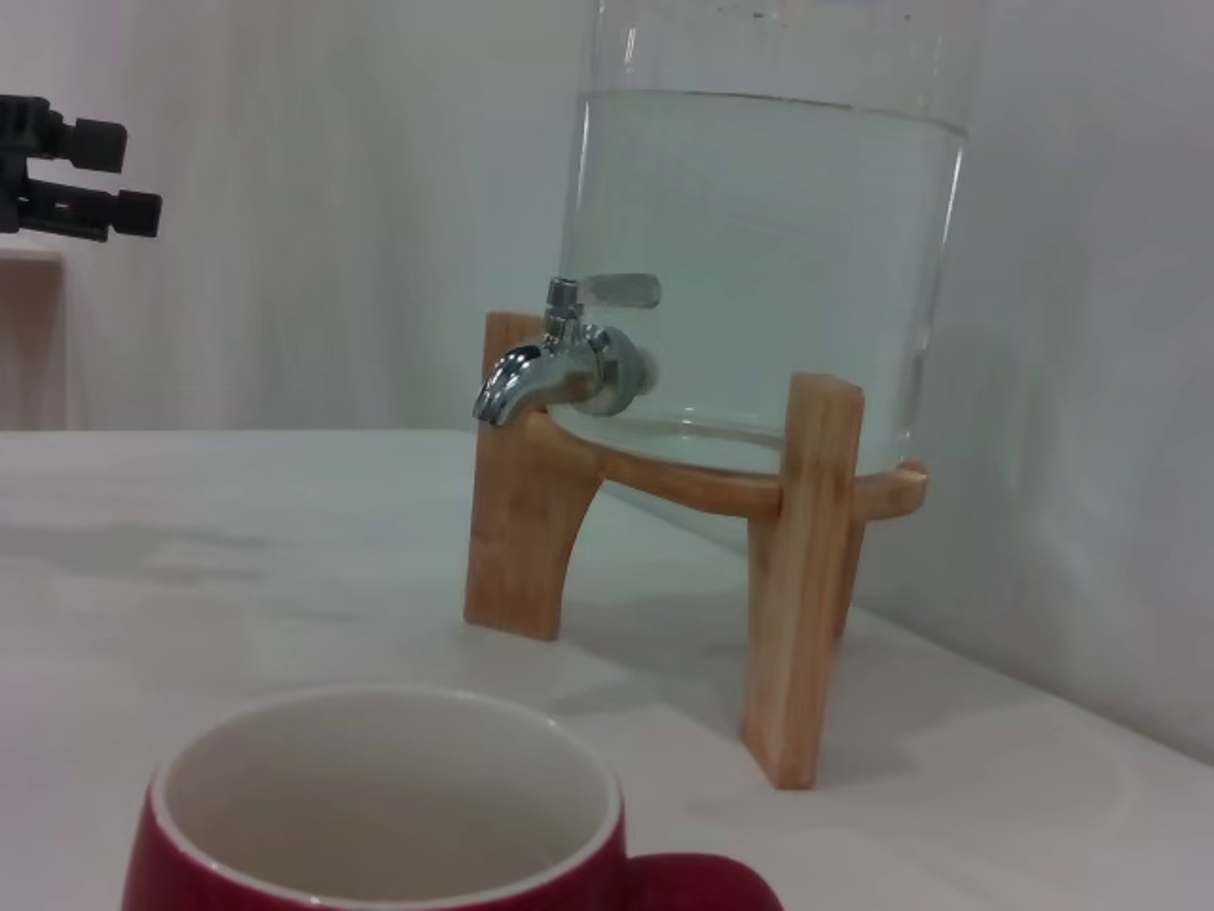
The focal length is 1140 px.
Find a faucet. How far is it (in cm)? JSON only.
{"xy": [583, 365], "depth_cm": 41.4}
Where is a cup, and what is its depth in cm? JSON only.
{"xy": [414, 798], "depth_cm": 23.1}
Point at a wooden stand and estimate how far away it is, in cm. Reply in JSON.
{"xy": [541, 475], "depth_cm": 49.9}
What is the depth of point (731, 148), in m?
0.39
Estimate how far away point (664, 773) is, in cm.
41.1
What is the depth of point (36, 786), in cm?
36.7
